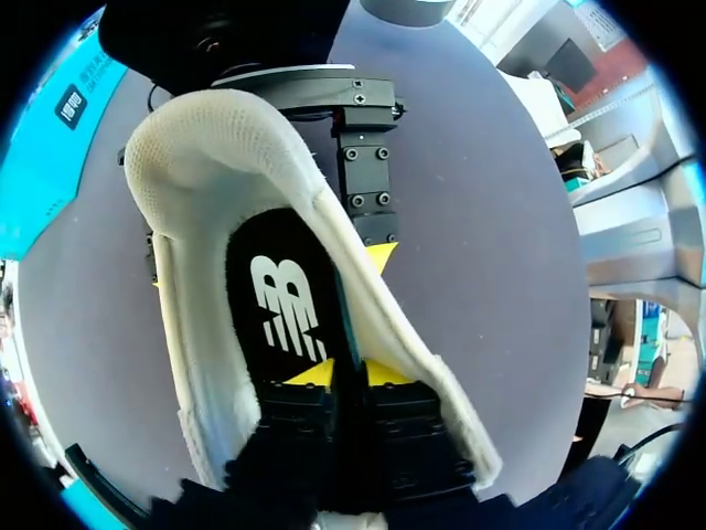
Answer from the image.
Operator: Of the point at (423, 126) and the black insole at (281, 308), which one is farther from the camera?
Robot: point at (423, 126)
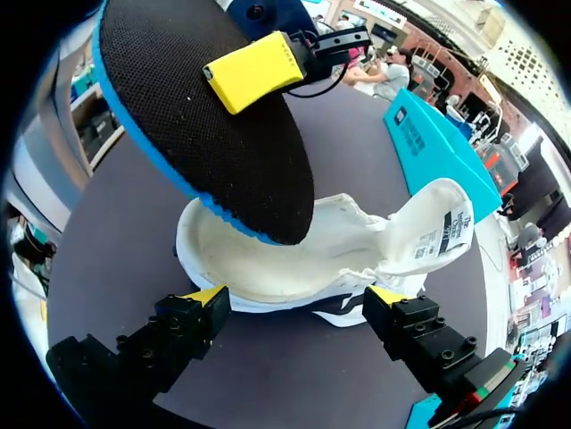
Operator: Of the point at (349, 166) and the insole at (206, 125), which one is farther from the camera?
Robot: point at (349, 166)
